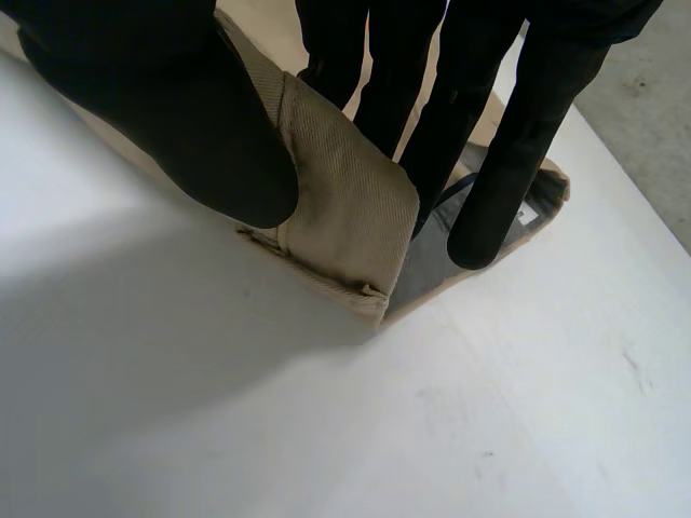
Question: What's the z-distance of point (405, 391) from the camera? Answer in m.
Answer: ~0.187m

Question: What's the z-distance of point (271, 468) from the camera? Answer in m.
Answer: ~0.140m

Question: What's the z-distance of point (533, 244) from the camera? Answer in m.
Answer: ~0.322m

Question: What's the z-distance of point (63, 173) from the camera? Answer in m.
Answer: ~0.150m

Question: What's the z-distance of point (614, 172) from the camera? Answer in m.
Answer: ~0.572m

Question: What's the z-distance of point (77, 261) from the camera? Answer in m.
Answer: ~0.138m

